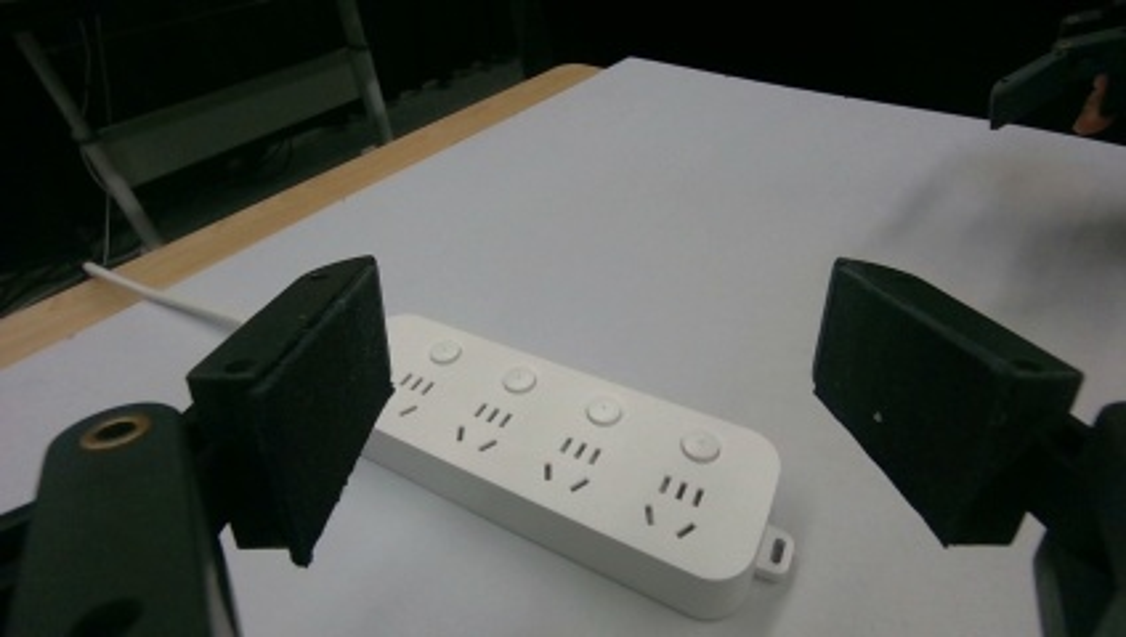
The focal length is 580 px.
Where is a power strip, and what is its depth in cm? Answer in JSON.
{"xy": [622, 479], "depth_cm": 22.1}
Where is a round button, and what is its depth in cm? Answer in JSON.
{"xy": [697, 444], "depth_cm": 22.8}
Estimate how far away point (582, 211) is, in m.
0.429
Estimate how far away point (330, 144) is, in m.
2.142
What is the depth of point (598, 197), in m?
0.442
